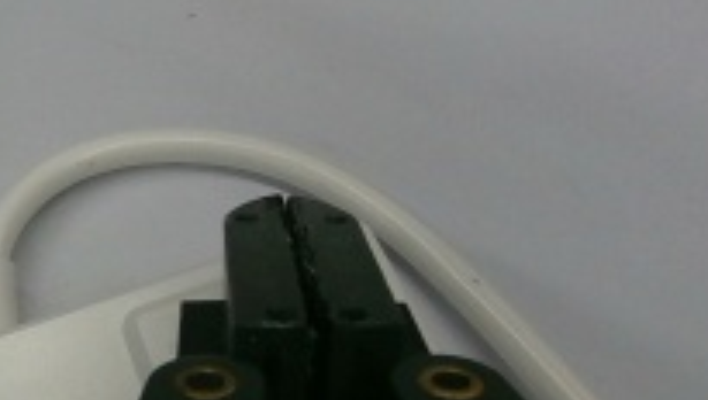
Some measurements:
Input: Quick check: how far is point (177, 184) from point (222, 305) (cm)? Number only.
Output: 6.3
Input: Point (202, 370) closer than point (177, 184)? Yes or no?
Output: yes
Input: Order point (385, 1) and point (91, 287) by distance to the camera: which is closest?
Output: point (91, 287)
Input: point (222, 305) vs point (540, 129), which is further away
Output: point (540, 129)
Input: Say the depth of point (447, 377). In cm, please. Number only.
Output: 7.6
